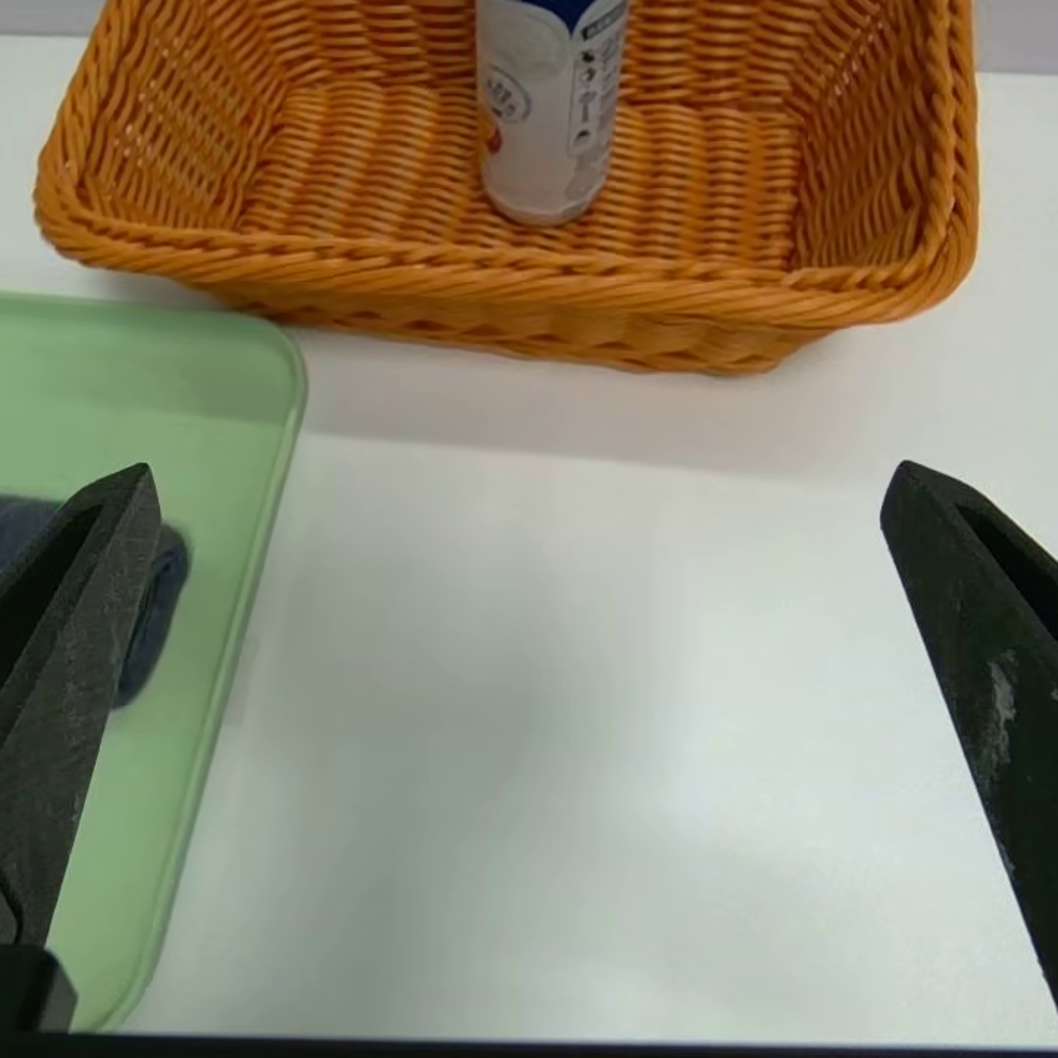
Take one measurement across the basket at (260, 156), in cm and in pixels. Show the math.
Physical span ~ 29.7 cm
Edge pixels: (36, 187), (976, 187)
Span in the image = 976 - 36 = 940 px
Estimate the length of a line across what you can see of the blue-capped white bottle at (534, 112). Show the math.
Physical span ~ 4.7 cm
Edge pixels: (481, 112), (614, 112)
Span in the image = 614 - 481 = 133 px
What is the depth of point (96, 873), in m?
0.31
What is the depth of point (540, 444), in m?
0.36
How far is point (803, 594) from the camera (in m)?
0.33
